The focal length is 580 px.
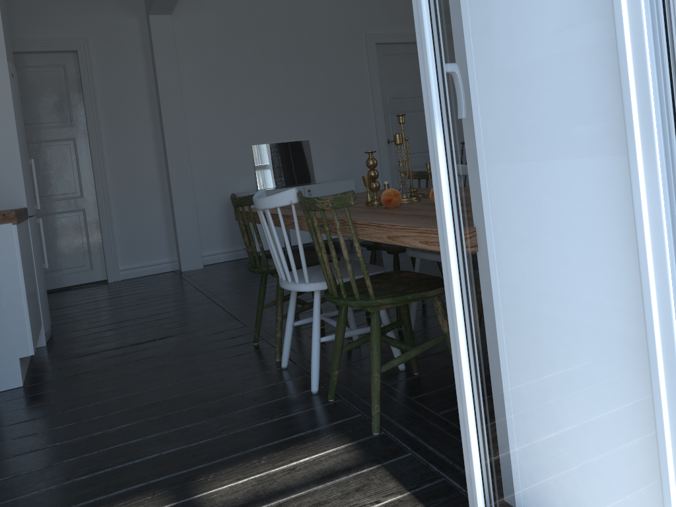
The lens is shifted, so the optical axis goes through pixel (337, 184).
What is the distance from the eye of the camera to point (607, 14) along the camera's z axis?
1521cm

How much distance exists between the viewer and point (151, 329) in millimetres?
3737

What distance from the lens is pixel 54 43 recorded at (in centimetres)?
571

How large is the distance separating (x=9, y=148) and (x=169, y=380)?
1887 millimetres

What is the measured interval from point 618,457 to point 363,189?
432 inches

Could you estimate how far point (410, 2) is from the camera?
7.45 m

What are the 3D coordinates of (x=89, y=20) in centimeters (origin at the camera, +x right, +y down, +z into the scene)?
(-251, -165, 587)

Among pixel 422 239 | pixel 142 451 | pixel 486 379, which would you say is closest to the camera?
pixel 422 239

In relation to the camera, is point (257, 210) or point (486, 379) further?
point (486, 379)

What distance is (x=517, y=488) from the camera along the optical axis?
12.8 metres

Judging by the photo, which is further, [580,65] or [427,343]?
[580,65]

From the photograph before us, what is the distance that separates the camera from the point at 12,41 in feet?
18.3

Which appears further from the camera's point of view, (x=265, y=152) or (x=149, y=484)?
(x=265, y=152)

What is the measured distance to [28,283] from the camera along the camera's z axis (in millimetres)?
3127

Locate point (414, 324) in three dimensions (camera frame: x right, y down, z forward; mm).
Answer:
(419, 764, 3165)

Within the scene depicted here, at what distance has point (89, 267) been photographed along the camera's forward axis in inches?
232

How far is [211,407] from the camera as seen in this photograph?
2.35 metres

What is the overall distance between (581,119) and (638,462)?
27.8 ft

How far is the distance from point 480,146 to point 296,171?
9.59 meters

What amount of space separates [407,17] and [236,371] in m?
5.73

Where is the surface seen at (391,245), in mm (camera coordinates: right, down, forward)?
(288, 335, 3151)

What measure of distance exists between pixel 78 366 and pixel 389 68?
529 cm

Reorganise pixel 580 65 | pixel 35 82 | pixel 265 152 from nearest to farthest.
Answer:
pixel 35 82 → pixel 265 152 → pixel 580 65
